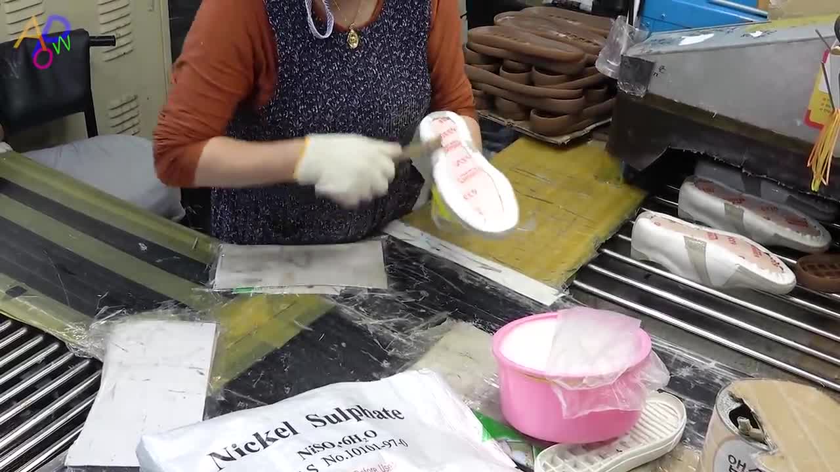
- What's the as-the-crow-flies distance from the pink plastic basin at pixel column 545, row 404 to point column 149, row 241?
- roughly 0.82 metres
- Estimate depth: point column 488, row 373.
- roughly 1.79 metres
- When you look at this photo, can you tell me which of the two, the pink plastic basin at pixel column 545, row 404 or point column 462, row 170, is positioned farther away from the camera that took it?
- point column 462, row 170
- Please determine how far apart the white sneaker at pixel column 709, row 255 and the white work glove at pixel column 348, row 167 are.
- roughly 0.66 metres
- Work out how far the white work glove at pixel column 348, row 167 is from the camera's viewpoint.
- roughly 1.80 metres
